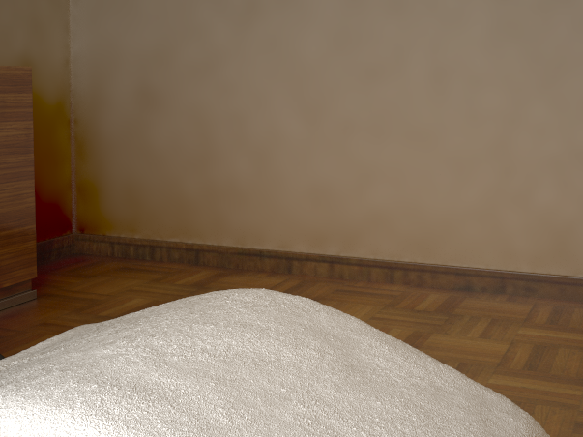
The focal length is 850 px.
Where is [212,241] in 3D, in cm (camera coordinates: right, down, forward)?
(-36, 10, 395)

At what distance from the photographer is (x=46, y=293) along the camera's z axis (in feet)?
11.4

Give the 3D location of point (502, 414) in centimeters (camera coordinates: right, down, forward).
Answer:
(30, 28, 122)

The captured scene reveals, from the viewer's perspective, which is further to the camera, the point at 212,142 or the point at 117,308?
the point at 212,142

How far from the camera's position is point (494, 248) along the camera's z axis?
342cm

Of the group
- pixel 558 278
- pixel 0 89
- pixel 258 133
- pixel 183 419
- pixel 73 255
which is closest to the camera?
pixel 183 419

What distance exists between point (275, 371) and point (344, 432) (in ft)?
0.42

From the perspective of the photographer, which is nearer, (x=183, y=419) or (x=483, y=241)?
(x=183, y=419)

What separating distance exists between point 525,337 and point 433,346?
334 mm

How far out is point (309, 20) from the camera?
3593 mm

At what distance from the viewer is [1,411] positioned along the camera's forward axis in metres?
0.94

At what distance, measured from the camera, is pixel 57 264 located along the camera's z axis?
3998 mm

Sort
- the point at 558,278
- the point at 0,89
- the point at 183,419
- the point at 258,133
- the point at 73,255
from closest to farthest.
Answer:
the point at 183,419, the point at 0,89, the point at 558,278, the point at 258,133, the point at 73,255

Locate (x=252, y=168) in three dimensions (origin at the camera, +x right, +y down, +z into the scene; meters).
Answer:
(-0.17, -0.22, 3.81)

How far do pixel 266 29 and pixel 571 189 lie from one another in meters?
1.45

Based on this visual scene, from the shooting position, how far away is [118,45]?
4.00m

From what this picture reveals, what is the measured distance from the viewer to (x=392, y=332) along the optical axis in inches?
115

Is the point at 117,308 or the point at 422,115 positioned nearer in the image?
the point at 117,308

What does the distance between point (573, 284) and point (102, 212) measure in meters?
2.20

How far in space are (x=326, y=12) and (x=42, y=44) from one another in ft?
4.41

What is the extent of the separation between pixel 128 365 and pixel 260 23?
9.32ft

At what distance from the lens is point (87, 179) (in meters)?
4.18

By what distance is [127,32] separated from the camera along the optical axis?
13.0ft
